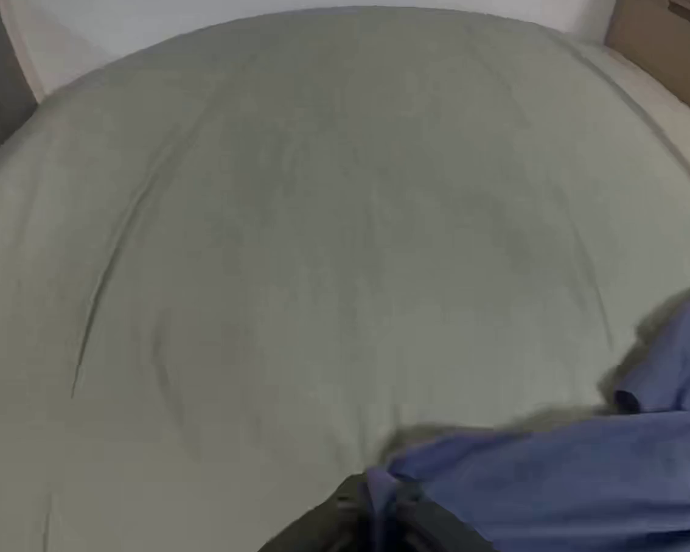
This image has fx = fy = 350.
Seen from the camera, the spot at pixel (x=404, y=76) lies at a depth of 31.3 centimeters.
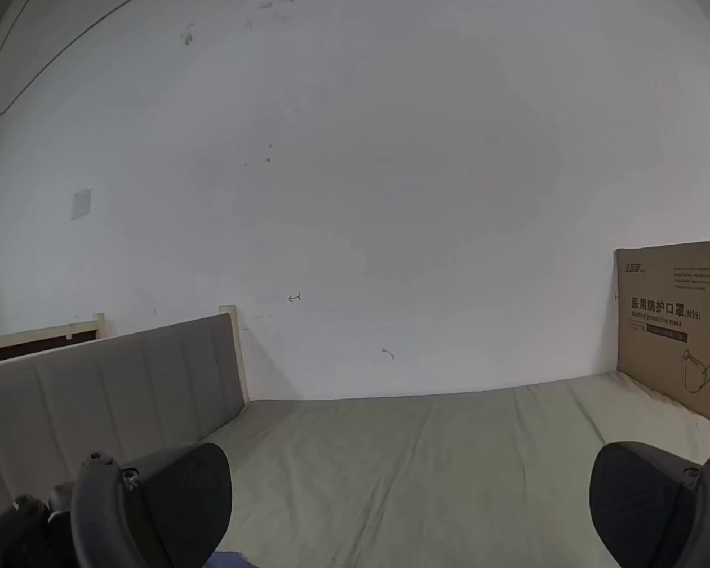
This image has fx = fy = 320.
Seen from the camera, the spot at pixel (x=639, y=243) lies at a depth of 91.2 centimeters.
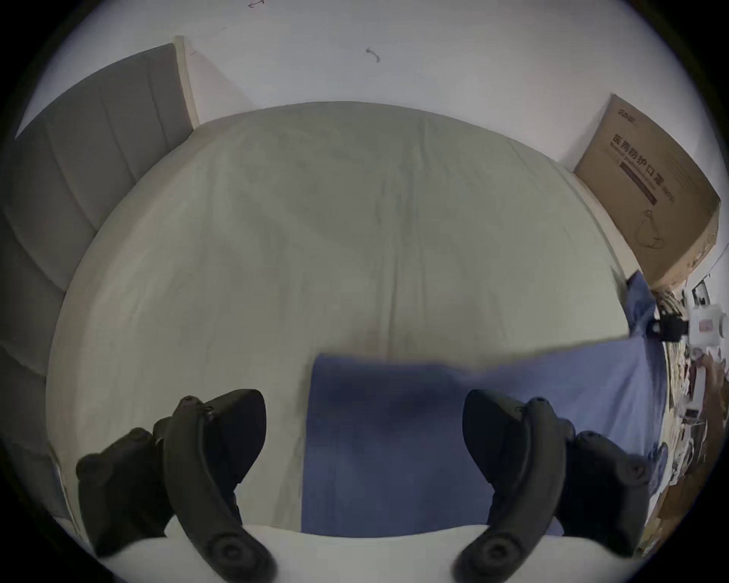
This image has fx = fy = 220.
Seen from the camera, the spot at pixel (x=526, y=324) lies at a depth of 15.5 centimeters.
